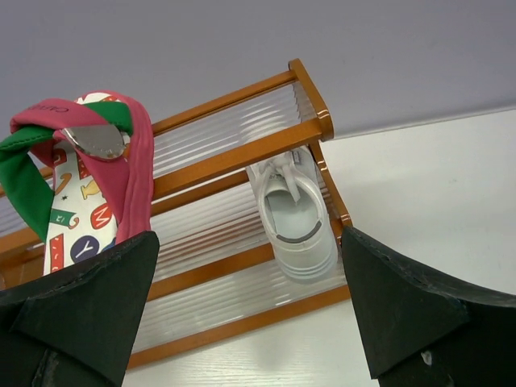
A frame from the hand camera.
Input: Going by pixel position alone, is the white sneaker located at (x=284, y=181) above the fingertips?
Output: Yes.
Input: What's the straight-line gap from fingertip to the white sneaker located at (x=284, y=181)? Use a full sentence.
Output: Measured from the fingertips, the white sneaker located at (x=284, y=181) is 201 mm away.
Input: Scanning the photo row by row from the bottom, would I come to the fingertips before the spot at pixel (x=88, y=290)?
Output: No.
